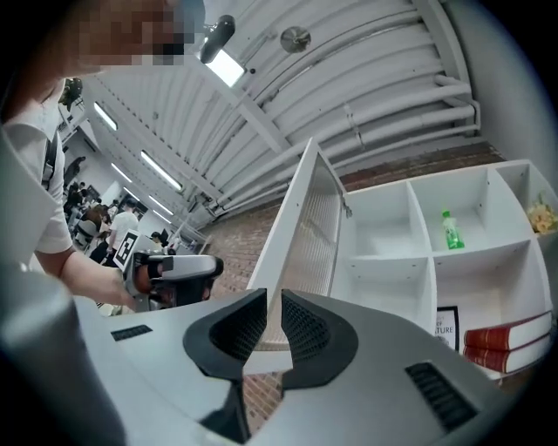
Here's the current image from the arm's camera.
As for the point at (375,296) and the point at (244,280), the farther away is the point at (244,280).
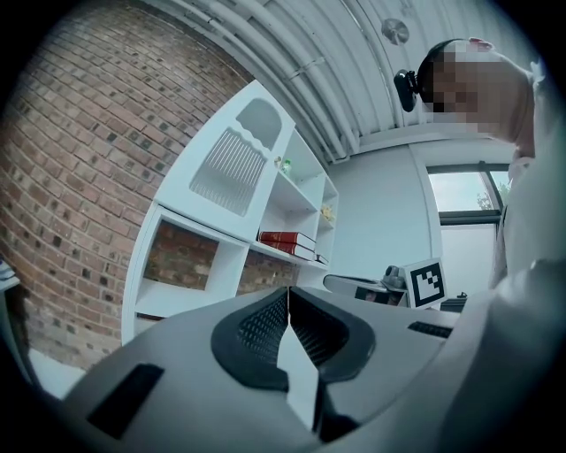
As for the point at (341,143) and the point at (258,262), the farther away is the point at (341,143).
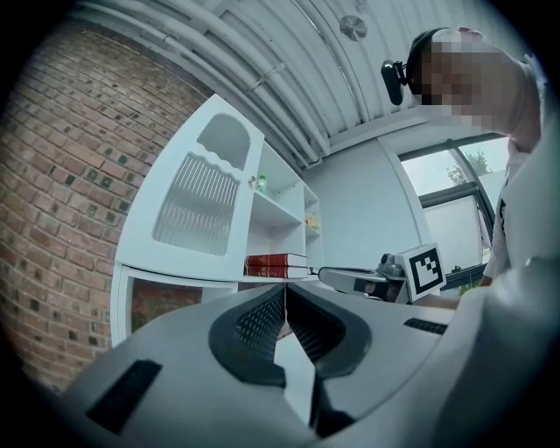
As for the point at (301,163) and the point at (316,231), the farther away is the point at (301,163).
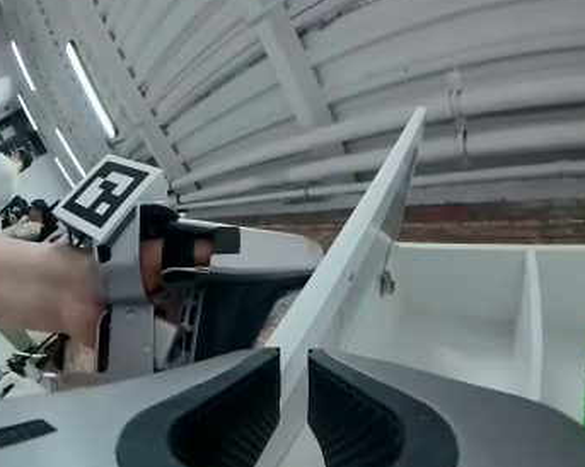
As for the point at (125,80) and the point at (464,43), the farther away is the point at (125,80).
